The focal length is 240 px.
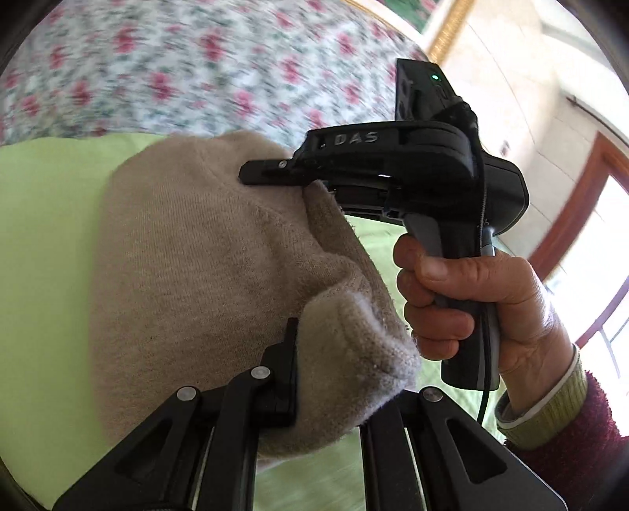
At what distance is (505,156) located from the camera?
1137 millimetres

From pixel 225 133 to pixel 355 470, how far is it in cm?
49.2

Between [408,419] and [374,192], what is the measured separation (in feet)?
0.421

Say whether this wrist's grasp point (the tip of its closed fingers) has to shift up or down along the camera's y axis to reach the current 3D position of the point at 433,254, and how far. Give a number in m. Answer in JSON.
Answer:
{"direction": "up", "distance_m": 0.040}

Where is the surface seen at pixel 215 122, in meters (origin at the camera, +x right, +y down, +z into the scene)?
(-0.160, -0.241, 0.341)

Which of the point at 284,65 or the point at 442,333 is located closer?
the point at 442,333

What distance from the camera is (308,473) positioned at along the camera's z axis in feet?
0.472

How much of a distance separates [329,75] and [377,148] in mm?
425

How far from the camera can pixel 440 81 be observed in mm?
98

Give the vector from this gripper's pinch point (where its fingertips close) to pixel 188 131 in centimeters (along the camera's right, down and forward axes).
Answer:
(-20.4, -25.9, 20.0)

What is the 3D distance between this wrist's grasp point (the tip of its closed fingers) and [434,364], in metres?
0.227

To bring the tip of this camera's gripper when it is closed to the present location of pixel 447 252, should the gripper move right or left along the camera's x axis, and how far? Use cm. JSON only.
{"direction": "right", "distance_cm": 7.0}

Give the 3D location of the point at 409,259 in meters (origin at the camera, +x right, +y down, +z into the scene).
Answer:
(0.053, -0.002, 0.122)

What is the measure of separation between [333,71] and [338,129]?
41.9 cm

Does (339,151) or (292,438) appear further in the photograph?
(339,151)

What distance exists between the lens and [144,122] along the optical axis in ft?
0.922

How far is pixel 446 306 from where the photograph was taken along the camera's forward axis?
11.3 centimetres

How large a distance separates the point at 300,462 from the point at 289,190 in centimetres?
20.8

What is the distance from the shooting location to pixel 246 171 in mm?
152

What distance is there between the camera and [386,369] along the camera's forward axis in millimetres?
62

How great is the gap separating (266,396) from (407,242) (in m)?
0.101

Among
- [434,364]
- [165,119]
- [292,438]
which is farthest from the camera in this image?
[165,119]

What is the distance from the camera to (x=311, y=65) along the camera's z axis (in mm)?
339

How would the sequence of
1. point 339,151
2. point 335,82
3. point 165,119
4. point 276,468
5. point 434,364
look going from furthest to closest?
1. point 335,82
2. point 165,119
3. point 434,364
4. point 276,468
5. point 339,151

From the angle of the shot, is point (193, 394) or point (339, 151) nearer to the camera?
point (193, 394)

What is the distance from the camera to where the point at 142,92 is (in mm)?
241

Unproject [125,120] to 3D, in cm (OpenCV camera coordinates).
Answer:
(-30.3, -23.7, 26.1)
